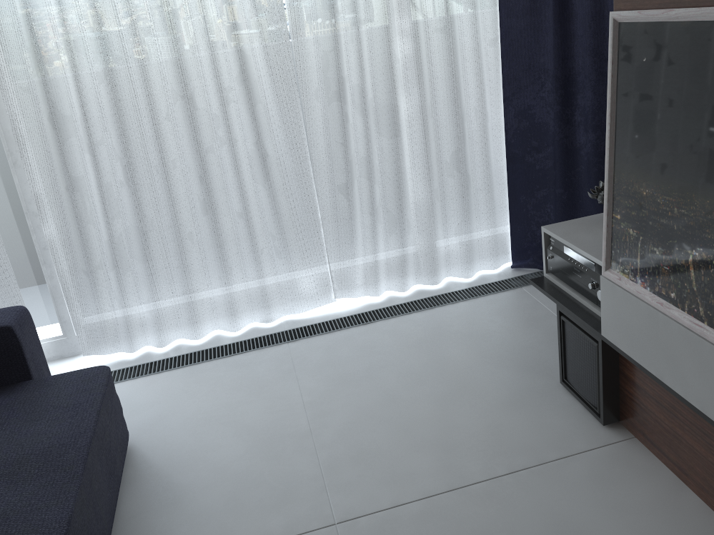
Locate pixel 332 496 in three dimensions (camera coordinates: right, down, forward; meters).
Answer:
(-0.07, 0.65, 1.86)

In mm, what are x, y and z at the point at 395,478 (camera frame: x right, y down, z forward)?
(112, 607, 1891)

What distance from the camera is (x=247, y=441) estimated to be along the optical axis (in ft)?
7.03

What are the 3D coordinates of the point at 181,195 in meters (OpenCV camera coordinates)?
(-0.73, -0.30, 2.62)

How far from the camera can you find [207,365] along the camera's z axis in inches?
104

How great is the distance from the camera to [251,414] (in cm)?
228

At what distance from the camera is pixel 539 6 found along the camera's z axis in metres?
2.62

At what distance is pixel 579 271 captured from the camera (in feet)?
6.56

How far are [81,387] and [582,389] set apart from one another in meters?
1.58

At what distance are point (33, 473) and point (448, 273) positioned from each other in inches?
76.9

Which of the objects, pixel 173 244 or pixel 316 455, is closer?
pixel 316 455

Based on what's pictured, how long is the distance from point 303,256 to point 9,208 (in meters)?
1.25

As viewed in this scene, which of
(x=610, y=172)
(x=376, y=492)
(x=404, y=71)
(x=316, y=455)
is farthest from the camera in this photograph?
(x=404, y=71)

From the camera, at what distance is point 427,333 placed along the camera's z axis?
2.62m

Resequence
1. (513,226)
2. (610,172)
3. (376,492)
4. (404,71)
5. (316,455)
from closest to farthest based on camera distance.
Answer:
(610,172)
(376,492)
(316,455)
(404,71)
(513,226)

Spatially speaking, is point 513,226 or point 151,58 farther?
point 513,226

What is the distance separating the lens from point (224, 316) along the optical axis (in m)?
2.84

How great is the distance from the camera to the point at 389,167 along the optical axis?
9.10 ft

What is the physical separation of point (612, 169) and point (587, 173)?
143 cm

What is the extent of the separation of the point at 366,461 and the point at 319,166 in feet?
4.16

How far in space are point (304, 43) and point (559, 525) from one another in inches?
75.2

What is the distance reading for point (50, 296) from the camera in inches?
110

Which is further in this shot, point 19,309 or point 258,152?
point 258,152
